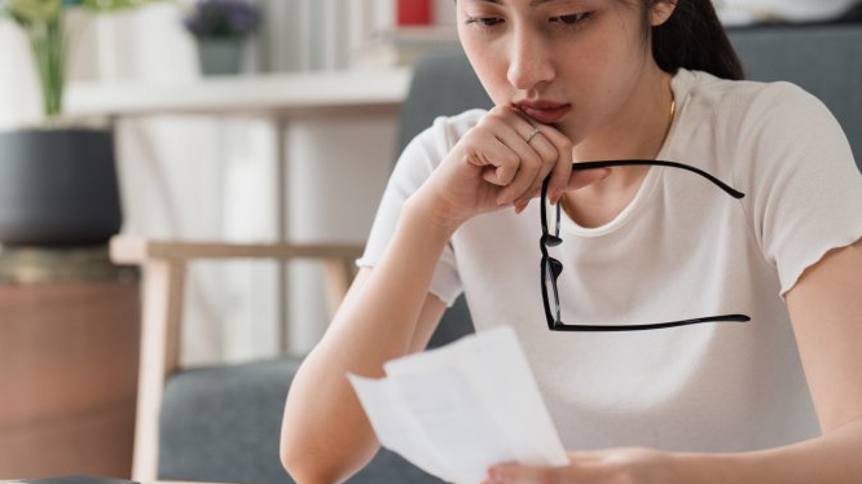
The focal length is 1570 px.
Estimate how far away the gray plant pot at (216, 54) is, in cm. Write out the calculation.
Opposite edges: (197, 56), (243, 56)
True size ≈ 9.9 cm
Apparent size = 243 - 197 = 46 px
Depth = focal length * true size / apparent size = 1570 * 9.9 / 46 = 337.9 cm
